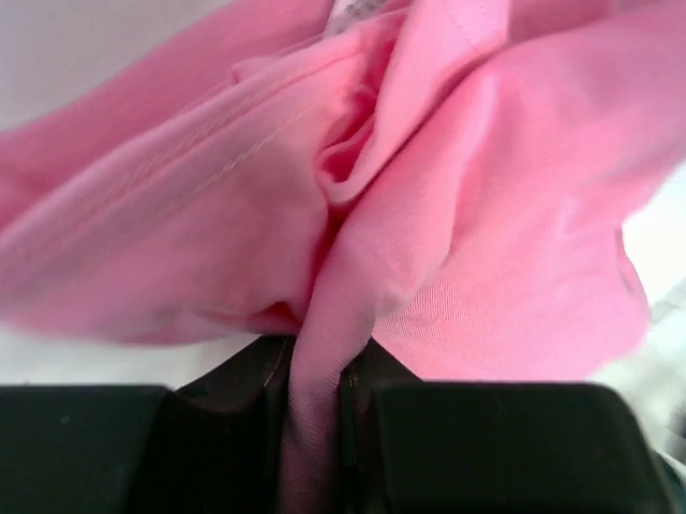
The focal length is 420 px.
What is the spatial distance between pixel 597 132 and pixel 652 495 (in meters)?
0.16

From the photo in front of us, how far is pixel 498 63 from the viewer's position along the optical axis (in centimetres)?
13.9

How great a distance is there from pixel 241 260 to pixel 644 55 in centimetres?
16.6

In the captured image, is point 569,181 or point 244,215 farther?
point 569,181

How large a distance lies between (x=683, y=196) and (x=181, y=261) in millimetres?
280

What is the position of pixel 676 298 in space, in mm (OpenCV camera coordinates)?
(283, 29, 346)

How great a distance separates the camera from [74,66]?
8.8 cm

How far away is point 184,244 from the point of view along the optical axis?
12.3cm

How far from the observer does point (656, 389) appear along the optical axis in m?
0.48

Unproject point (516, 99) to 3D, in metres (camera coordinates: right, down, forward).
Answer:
(0.060, -0.056, 0.141)

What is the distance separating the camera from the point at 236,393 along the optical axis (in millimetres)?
71

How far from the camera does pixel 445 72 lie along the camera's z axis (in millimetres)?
134

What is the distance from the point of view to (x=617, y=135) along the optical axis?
156 mm

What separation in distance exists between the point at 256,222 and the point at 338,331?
0.163 ft

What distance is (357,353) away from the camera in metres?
0.10

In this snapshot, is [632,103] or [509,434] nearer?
[509,434]
